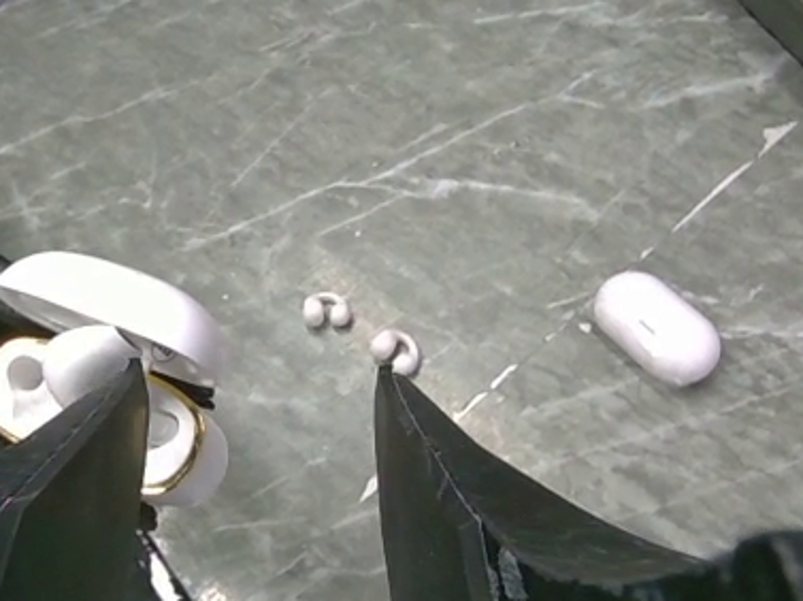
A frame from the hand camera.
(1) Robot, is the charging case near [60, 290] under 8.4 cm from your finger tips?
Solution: yes
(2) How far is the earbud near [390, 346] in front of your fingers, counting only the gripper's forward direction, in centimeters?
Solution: 19.1 cm
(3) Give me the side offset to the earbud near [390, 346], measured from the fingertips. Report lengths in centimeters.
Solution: 6.2 cm right
